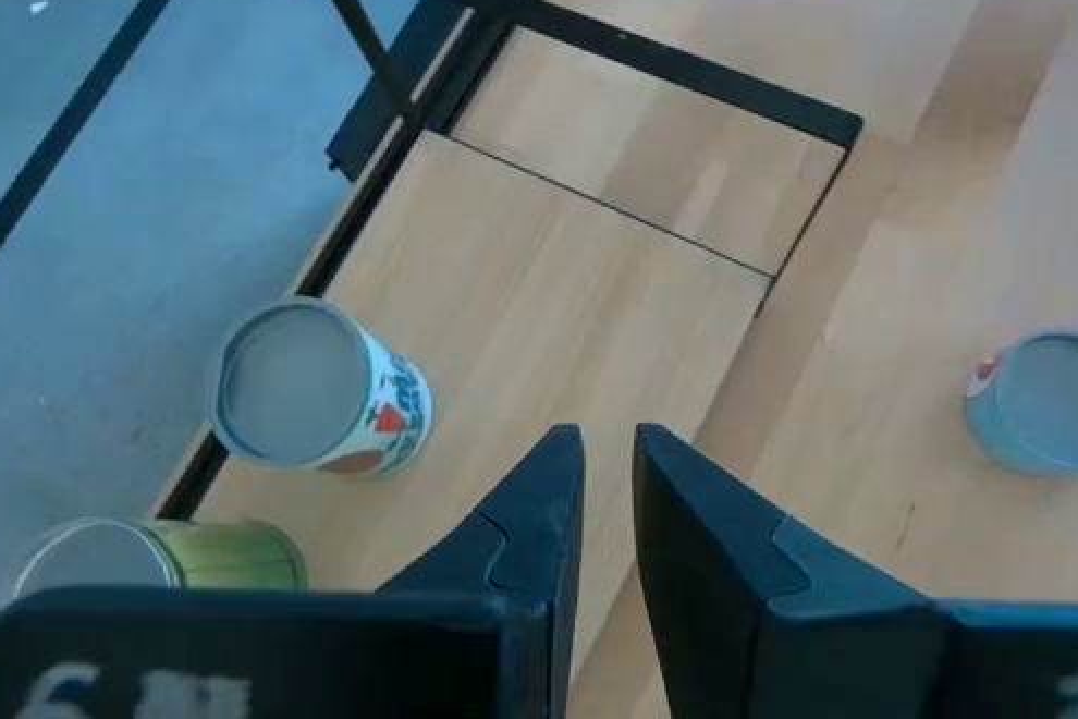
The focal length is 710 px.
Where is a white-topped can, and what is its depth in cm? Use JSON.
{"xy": [305, 388], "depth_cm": 26.7}
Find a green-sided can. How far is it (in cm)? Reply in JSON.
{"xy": [162, 558], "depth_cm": 24.1}
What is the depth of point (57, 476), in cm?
129.0
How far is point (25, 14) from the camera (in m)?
1.619
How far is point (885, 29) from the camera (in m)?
0.408
